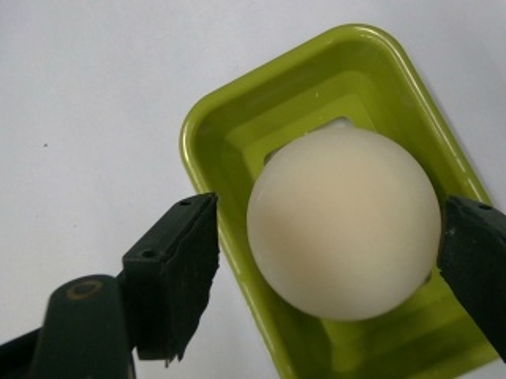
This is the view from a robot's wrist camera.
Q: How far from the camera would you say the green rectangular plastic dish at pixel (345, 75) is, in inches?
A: 5.7 inches
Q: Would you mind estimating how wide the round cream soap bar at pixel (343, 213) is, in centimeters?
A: 6.3 centimeters
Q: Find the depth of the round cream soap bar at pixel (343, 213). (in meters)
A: 0.111 meters
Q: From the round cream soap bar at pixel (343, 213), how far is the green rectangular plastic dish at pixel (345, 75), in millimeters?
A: 65 millimeters
